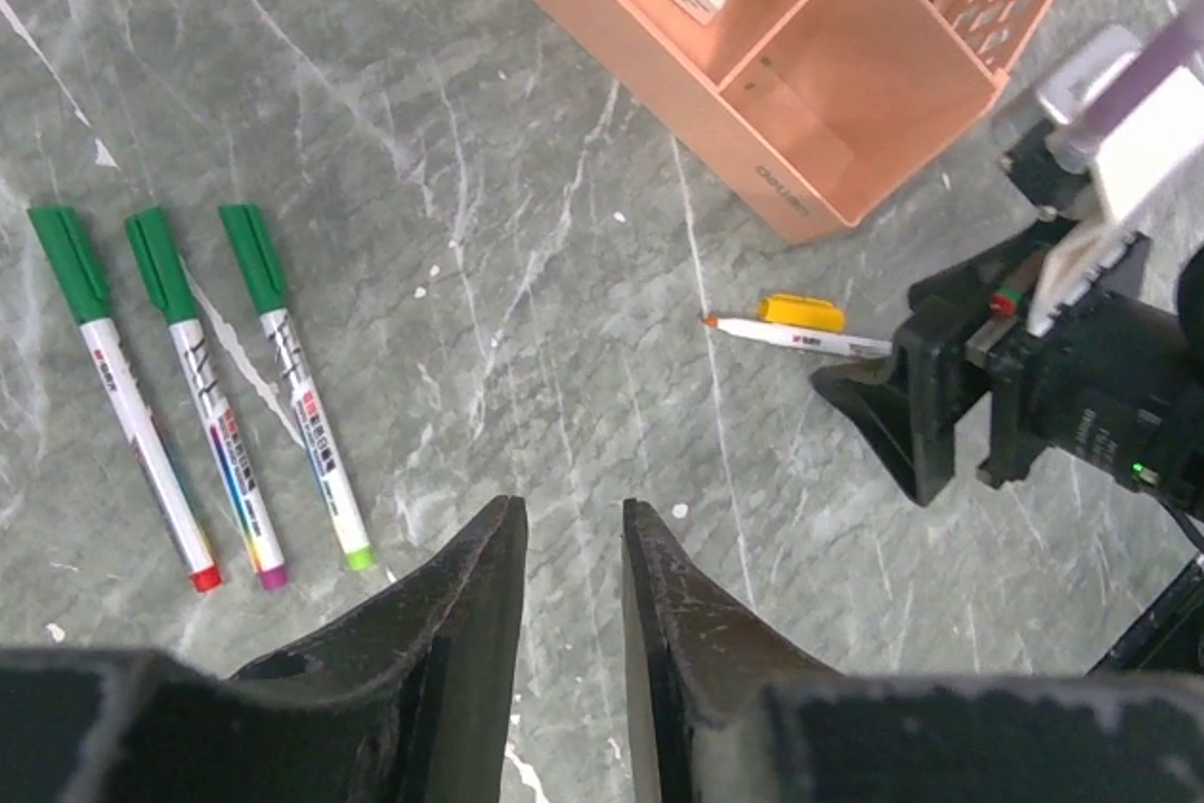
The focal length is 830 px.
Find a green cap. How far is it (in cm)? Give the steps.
Pixel: (60, 232)
Endpoints: (49, 206), (99, 318)
Size in the image = sqrt((99 - 49)^2 + (318 - 206)^2) = 123 px
Real size: about 3.9 cm
Depth = focal length * real size / size in the image = 830 * 3.9 / 123 = 26.3 cm
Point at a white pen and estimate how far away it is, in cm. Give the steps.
Pixel: (146, 226)
Endpoints: (141, 212), (273, 589)
Size in the image = sqrt((273 - 141)^2 + (589 - 212)^2) = 399 px
Real size: about 13.9 cm
Depth = focal length * real size / size in the image = 830 * 13.9 / 399 = 28.9 cm
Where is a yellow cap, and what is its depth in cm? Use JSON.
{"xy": [786, 308], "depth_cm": 37.9}
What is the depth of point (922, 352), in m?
0.264
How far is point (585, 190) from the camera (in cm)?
35.3
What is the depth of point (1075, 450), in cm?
28.3
